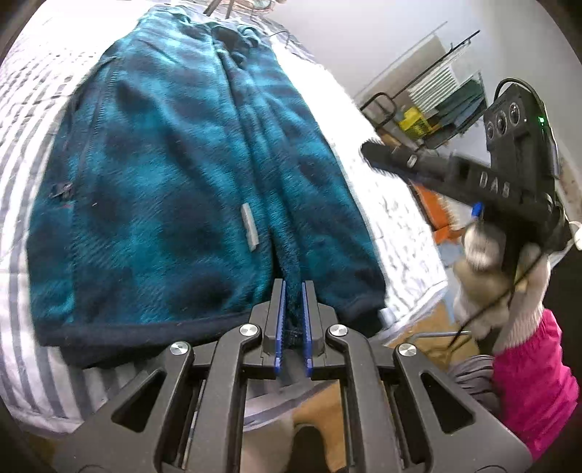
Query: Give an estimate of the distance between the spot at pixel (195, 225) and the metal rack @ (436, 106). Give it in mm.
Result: 2556 mm
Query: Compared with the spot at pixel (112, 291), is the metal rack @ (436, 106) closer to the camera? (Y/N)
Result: N
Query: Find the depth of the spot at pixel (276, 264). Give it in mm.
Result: 149 mm
